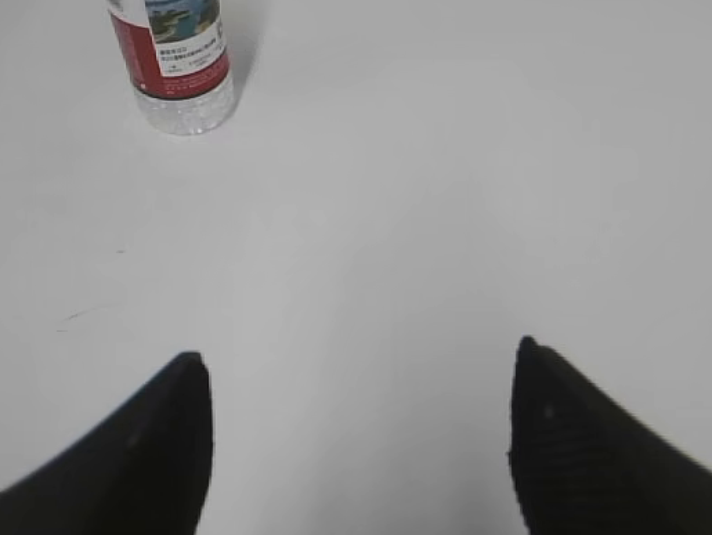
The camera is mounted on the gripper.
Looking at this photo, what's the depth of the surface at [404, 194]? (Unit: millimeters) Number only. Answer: 432
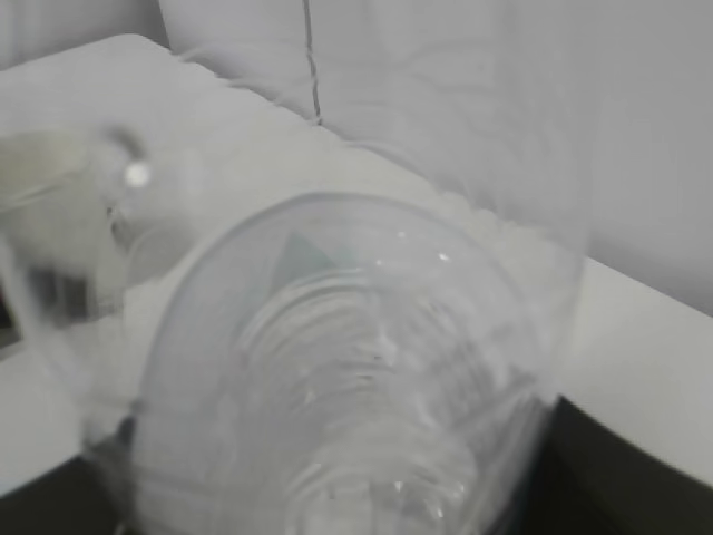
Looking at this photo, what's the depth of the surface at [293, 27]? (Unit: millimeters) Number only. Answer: 466
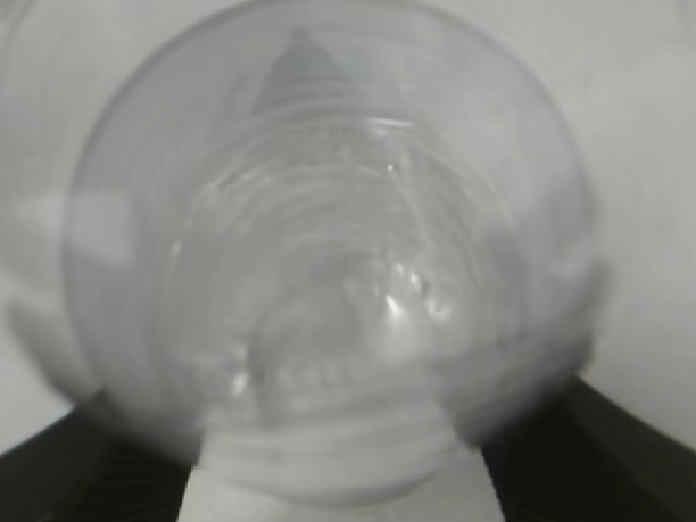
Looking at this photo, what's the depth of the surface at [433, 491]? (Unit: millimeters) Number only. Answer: 166
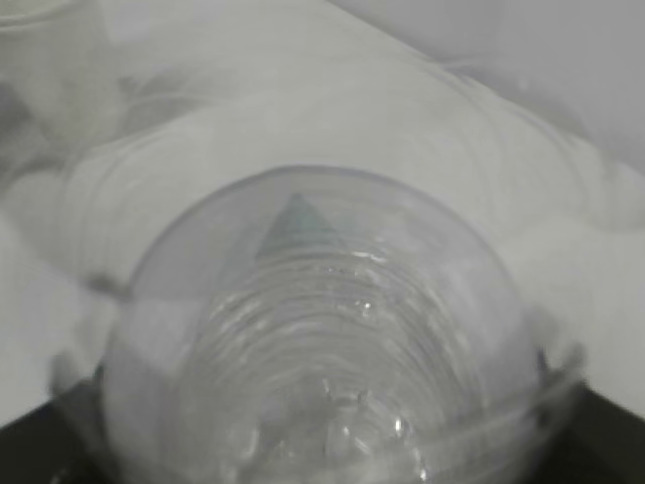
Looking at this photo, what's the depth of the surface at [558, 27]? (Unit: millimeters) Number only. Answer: 297
